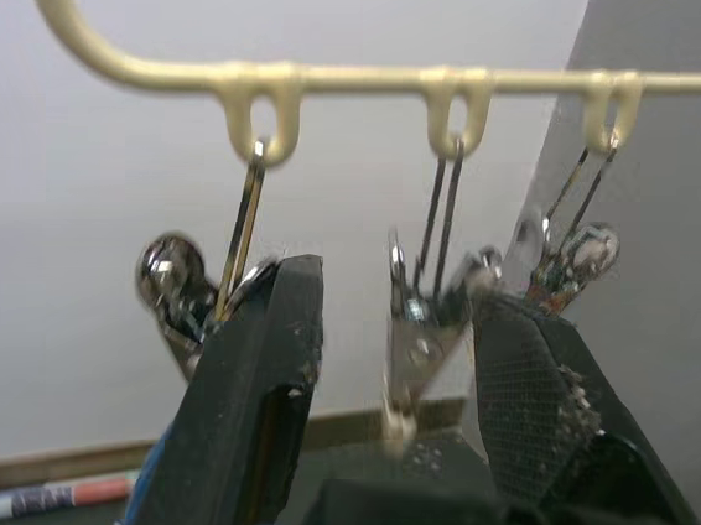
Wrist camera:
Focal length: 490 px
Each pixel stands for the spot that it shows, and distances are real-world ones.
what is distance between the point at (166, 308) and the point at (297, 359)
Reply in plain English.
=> It comes to 0.045 m.
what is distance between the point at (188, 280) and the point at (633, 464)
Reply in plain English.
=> It comes to 0.084 m.
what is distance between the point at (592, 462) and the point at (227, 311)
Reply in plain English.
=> It comes to 0.059 m.
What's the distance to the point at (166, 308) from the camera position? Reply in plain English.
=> 0.100 m or so.
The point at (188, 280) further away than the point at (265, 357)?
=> Yes.
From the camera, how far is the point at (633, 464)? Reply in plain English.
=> The depth is 0.060 m.
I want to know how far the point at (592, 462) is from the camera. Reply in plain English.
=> Roughly 0.062 m from the viewpoint.
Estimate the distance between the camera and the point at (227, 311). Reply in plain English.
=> I'd say 0.082 m.
